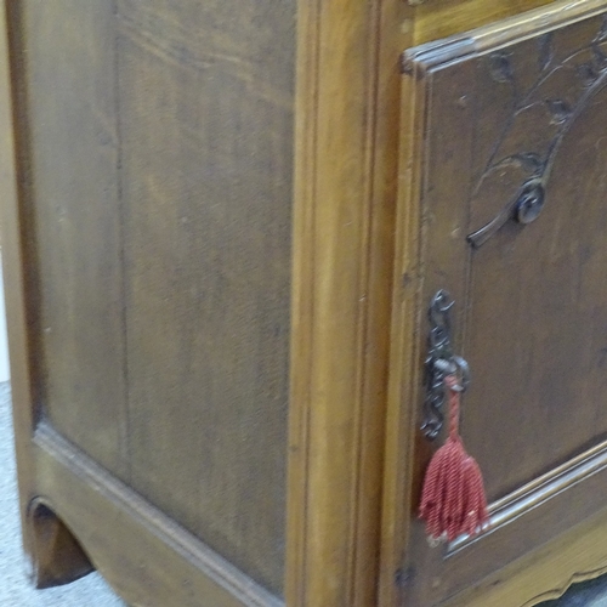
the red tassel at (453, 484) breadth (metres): 0.05
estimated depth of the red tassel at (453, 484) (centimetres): 136
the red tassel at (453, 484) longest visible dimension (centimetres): 12
